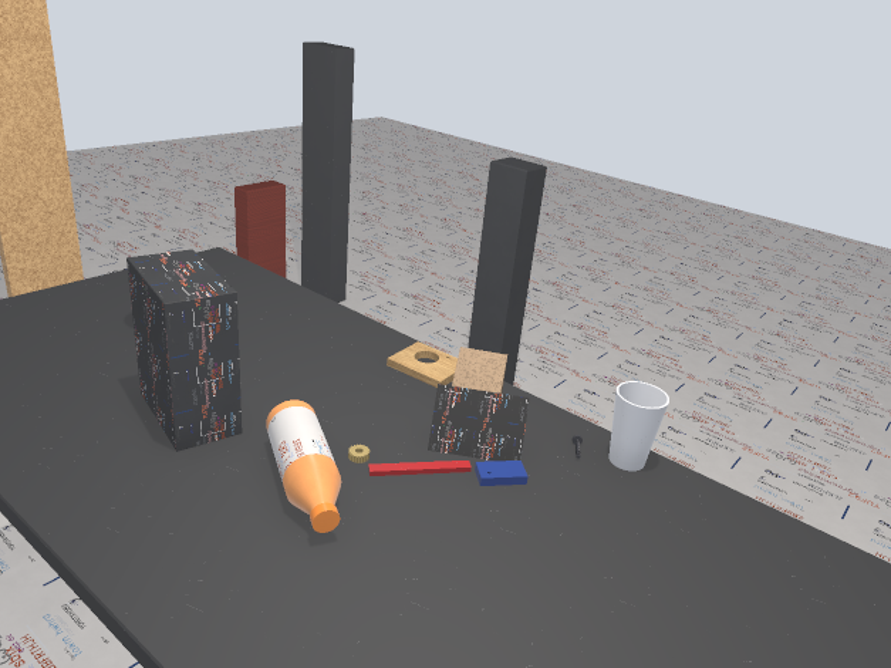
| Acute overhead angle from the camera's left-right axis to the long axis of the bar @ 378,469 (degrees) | 11 |
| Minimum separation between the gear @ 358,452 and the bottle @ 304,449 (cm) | 3.5 |
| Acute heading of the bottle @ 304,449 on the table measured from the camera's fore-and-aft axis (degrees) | 24 |
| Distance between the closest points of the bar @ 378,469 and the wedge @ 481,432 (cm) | 1.7 |
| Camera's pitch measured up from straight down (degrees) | 64 |
